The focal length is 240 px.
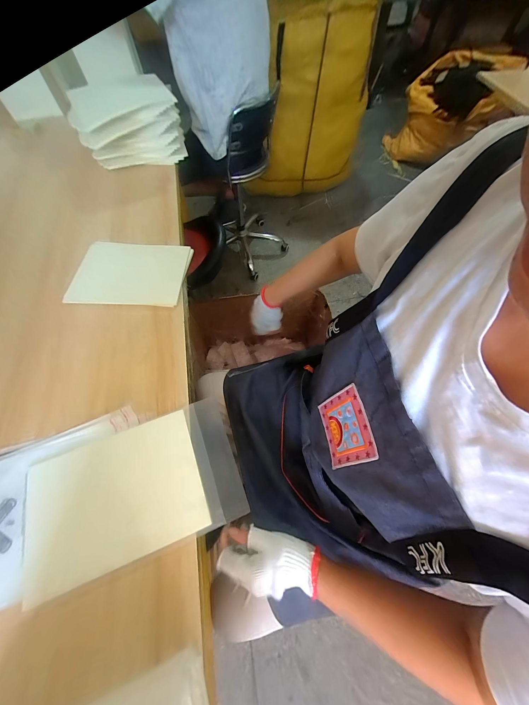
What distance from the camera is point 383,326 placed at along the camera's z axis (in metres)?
0.253

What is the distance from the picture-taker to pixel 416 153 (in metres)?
2.002

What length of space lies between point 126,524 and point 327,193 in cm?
233.3

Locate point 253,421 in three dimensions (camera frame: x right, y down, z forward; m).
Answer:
(-0.024, 0.151, 0.533)

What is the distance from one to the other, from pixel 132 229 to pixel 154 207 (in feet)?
0.448

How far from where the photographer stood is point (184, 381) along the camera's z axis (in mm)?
480

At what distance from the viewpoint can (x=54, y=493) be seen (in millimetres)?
385

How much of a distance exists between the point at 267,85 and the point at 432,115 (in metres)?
1.592

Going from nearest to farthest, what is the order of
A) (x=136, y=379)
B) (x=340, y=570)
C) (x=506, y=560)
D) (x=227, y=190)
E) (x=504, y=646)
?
(x=506, y=560), (x=504, y=646), (x=340, y=570), (x=136, y=379), (x=227, y=190)

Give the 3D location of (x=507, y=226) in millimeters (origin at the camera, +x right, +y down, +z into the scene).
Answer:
(155, -80, 156)

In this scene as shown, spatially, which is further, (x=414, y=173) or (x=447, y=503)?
(x=414, y=173)

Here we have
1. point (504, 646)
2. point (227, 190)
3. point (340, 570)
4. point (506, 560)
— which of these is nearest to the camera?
point (506, 560)

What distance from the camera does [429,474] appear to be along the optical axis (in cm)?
19.1

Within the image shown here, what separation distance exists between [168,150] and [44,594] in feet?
3.349

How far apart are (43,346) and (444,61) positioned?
2877 mm

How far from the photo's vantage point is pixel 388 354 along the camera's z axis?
0.238 metres

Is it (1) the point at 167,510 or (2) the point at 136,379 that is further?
(2) the point at 136,379

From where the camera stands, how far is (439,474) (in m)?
0.185

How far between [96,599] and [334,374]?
1.416ft

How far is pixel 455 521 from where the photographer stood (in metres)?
0.174

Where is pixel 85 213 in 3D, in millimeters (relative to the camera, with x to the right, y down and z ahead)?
(-514, -399, 703)

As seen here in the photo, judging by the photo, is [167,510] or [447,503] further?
[167,510]

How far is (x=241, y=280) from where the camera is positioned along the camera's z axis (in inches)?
70.07
